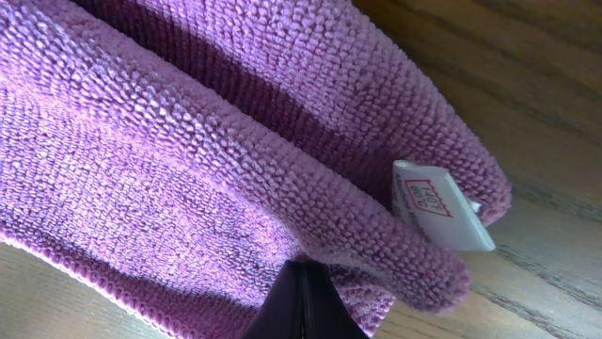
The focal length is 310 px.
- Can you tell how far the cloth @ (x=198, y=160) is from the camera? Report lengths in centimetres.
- The depth is 6.9 centimetres.
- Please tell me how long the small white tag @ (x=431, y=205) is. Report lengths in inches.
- About 1.0 inches, I think.
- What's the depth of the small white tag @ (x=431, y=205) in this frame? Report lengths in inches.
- Maybe 2.7 inches.
